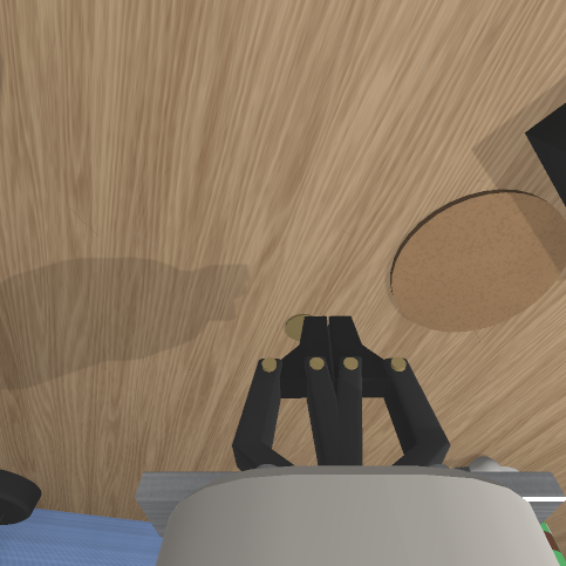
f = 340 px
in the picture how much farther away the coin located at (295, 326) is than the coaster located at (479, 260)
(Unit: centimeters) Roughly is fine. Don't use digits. four centimetres
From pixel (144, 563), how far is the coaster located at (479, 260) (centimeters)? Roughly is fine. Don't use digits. forty-seven centimetres
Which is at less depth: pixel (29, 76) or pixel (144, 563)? pixel (29, 76)
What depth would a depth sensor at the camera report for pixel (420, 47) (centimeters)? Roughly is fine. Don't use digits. thirteen centimetres
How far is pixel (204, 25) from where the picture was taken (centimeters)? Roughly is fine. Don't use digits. twelve centimetres
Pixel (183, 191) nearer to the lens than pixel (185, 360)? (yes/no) yes
